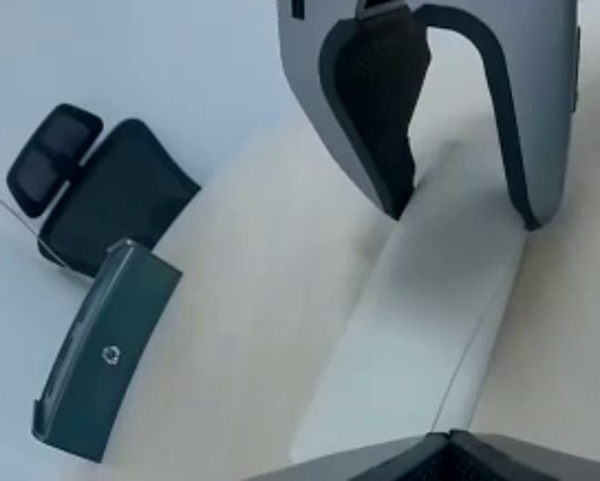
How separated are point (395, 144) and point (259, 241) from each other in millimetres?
201

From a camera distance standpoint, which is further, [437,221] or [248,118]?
[248,118]

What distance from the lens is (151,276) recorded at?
42.1 centimetres

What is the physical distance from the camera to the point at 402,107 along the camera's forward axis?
155 mm

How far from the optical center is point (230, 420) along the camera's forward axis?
0.21 metres

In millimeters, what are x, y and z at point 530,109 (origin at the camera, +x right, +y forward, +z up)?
(67, 83, 43)

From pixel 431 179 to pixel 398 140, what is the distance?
0.03 meters

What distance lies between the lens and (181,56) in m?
1.13

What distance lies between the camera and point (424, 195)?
0.15 metres

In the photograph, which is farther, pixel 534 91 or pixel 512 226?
pixel 512 226

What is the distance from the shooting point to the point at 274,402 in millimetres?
188

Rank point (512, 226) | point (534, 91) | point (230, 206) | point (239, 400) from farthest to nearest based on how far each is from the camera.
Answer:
point (230, 206) → point (239, 400) → point (512, 226) → point (534, 91)

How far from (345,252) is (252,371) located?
9.9cm

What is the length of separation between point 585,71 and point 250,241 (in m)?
0.33

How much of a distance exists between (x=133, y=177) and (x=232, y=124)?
380 mm

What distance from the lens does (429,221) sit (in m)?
0.14

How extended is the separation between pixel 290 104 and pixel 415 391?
4.226ft

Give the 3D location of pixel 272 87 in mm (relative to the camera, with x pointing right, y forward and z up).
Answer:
(-123, 1233, 553)

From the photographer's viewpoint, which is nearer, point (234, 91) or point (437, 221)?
point (437, 221)

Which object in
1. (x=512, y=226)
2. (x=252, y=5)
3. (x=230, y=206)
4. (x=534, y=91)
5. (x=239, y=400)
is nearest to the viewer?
(x=534, y=91)

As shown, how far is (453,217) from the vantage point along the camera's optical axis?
0.14m

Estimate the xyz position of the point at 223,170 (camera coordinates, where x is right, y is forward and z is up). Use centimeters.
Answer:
(-14.2, 64.8, 12.6)

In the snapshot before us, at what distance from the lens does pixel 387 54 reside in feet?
0.46
